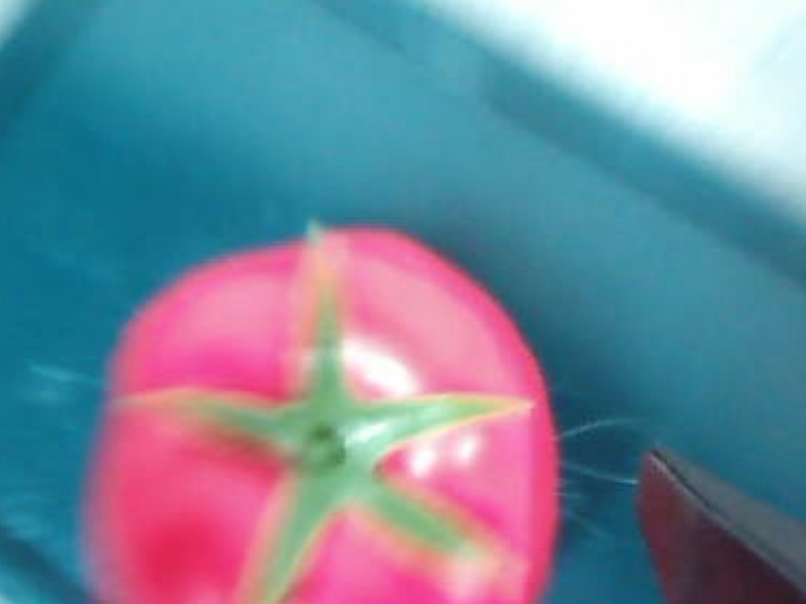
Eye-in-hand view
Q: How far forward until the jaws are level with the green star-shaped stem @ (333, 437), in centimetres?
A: ~1.5 centimetres
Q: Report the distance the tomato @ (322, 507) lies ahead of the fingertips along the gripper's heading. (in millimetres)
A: ~10 millimetres
